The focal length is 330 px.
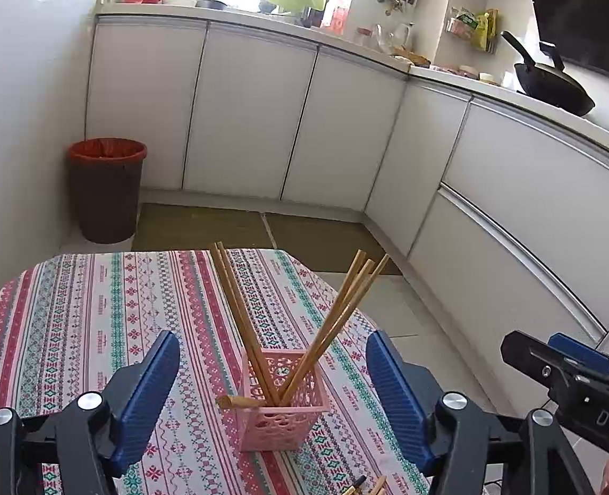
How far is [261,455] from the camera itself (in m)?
0.305

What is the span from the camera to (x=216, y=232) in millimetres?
1164

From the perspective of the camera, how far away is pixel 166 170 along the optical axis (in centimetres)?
113.3

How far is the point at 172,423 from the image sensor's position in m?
0.305

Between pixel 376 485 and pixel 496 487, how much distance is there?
21.67 inches

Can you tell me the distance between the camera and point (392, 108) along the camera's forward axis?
124.1 centimetres

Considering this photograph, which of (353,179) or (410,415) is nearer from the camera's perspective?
(410,415)

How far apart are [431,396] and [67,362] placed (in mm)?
417

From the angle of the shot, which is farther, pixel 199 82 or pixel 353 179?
pixel 353 179

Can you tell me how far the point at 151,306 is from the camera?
0.442m

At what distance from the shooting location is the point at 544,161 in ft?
2.136

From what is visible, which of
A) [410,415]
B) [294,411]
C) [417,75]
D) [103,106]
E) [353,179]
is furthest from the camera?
[353,179]

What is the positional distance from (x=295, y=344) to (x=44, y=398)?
354mm

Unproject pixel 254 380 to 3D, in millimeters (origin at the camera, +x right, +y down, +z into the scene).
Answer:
(-49, 133, 307)

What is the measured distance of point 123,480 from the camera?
0.742 feet

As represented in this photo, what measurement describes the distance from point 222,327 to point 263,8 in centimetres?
161.9

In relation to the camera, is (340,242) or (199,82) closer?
(199,82)

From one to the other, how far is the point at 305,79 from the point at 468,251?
0.811 m

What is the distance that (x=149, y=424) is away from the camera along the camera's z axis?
80mm

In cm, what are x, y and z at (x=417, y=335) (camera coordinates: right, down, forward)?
(36.4, 27.6, 97.1)

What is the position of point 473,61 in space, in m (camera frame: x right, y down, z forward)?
(0.943, -1.006, 1.402)

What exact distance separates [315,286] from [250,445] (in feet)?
1.118

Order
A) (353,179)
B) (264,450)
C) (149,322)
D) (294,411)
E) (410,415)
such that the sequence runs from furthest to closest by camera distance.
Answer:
(353,179) > (149,322) > (264,450) > (294,411) > (410,415)
